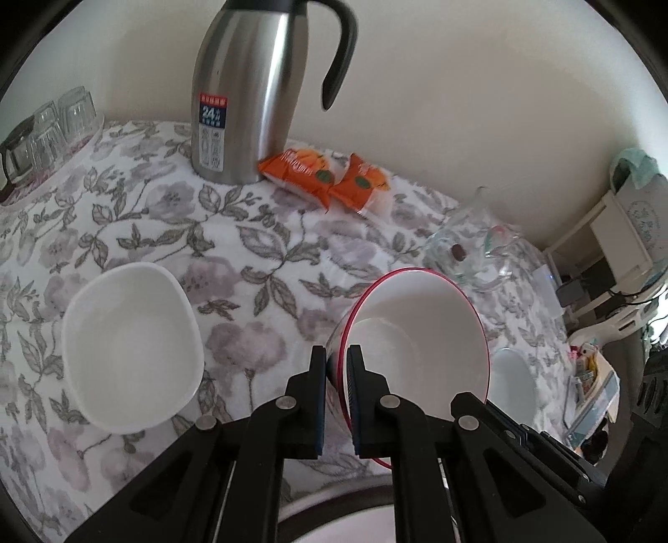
The distance from the camera to the spot at pixel (244, 188) minus the distance to the white squarish bowl near (130, 347) comes out to 11.7 cm.
The distance from the camera to the spot at pixel (420, 197) minus the distance to the red-rimmed white bowl near (422, 338) comes out to 20.9 cm.
The distance from the camera to the spot at pixel (166, 170) minus the distance to the spot at pixel (235, 78) comes out to 8.9 cm.
The distance from the camera to the spot at pixel (275, 158) minus the distance to the spot at pixel (288, 413) comes out to 19.6 cm.
Relative to the camera, the steel thermos jug near (246, 92) sits at a depth of 18.5 cm.
The range from the camera to the spot at pixel (357, 469) is 18.0 cm.
